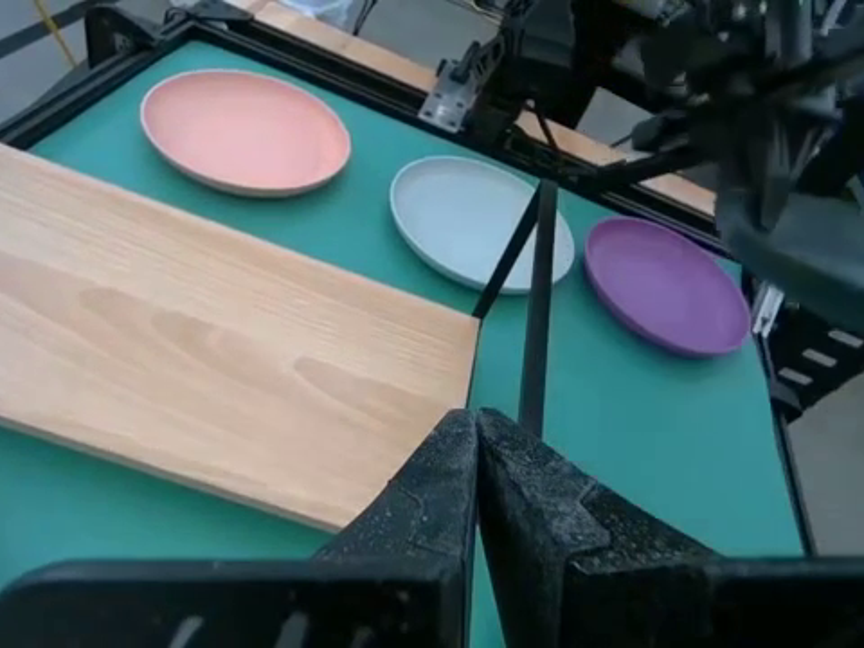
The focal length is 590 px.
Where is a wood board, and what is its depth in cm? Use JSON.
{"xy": [71, 312], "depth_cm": 35.3}
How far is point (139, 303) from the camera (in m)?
0.372
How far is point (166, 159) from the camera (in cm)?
49.3
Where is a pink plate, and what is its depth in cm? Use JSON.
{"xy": [251, 135], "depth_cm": 56.1}
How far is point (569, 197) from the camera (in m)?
0.673
